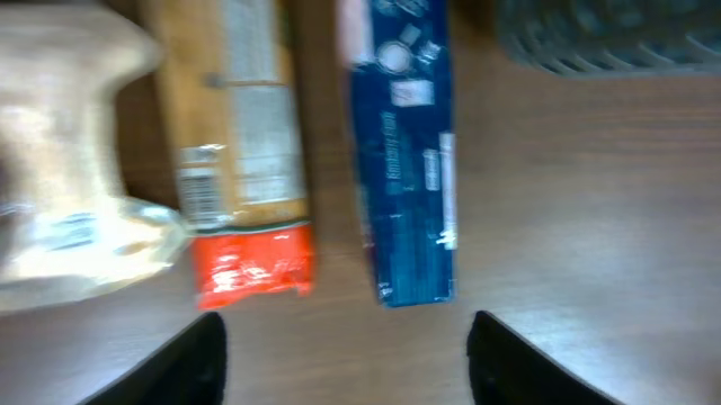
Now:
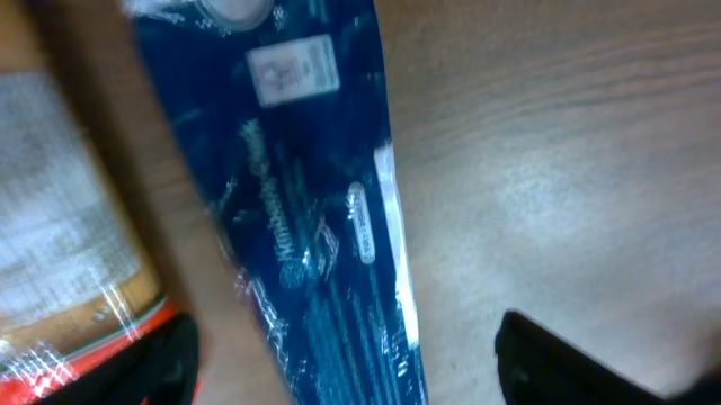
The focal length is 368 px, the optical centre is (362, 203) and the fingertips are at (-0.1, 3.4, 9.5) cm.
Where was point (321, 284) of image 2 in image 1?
[406, 196]
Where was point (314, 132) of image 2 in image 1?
[416, 120]
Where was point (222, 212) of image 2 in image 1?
[363, 150]
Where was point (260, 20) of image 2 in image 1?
[401, 71]
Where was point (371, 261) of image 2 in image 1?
[431, 190]
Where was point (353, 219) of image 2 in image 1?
[427, 166]
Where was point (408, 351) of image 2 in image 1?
[444, 250]
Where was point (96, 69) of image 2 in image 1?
[310, 90]
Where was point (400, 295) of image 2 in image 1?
[445, 215]
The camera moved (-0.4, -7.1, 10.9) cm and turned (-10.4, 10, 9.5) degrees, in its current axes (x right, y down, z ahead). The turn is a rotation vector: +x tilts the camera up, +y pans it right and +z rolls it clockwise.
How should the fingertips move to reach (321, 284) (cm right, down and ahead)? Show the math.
In image 1: (406, 196)
Lens distortion: small
Corrected for the turn = (406, 196) rotated by (10.4, -10, -9.5) degrees = (334, 127)
Shift in y = 127 - 284 = -157 px
Pixels from centre = 127 - 203 = -76 px
Depth = (focal length * move down - pixels from centre * move ahead) / shift = (368 * (-7.1) - (-76) * 10.9) / (-157) = (-2612.8 - (-828.4)) / (-157) = -1784.4 / (-157) = 11.4 cm
Right of the camera = (x - centre x) * depth / focal length = (321 - 362) * 11.4 / 368 = -1.3 cm
Down from the camera = (y - centre y) * depth / focal length = (284 - 203) * 11.4 / 368 = 2.5 cm
Offset = (right, down, depth) - fingertips = (-1.3, 2.5, 11.4) - (-0.1, 3.4, 9.5) = (-1.2, -0.9, 1.9) cm
Between the fingers? no
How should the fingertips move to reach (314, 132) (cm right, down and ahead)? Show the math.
In image 1: (416, 120)
Lens distortion: small
Corrected for the turn = (416, 120) rotated by (10.4, -10, -9.5) degrees = (332, 44)
Shift in y = 44 - 132 = -88 px
Pixels from centre = 44 - 203 = -159 px
Depth = (focal length * move down - pixels from centre * move ahead) / shift = (368 * (-7.1) - (-159) * 10.9) / (-88) = (-2612.8 - (-1733.1)) / (-88) = -879.7 / (-88) = 10.0 cm
Right of the camera = (x - centre x) * depth / focal length = (314 - 362) * 10.0 / 368 = -1.3 cm
Down from the camera = (y - centre y) * depth / focal length = (132 - 203) * 10.0 / 368 = -1.9 cm
Offset = (right, down, depth) - fingertips = (-1.3, -1.9, 10.0) - (-0.1, 3.4, 9.5) = (-1.2, -5.3, 0.5) cm
Between the fingers? no
